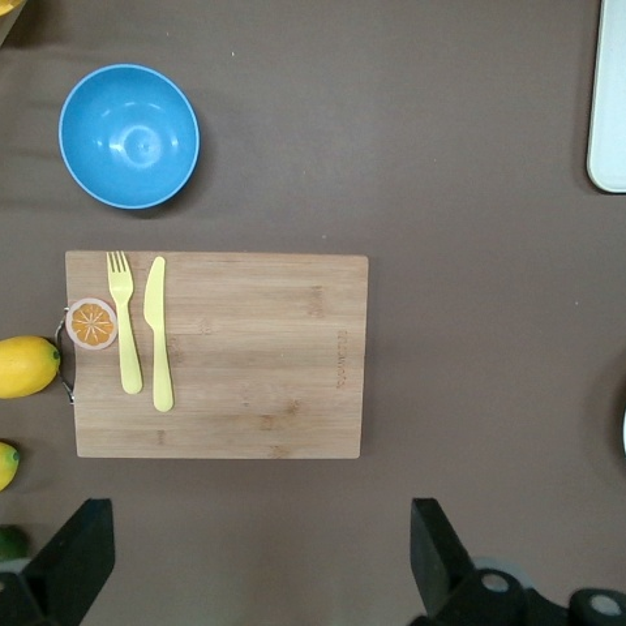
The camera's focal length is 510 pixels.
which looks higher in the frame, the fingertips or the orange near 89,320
the orange near 89,320
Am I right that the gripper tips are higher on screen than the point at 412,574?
yes
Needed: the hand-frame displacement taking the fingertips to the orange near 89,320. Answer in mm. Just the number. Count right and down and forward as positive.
(-215, -27, 390)
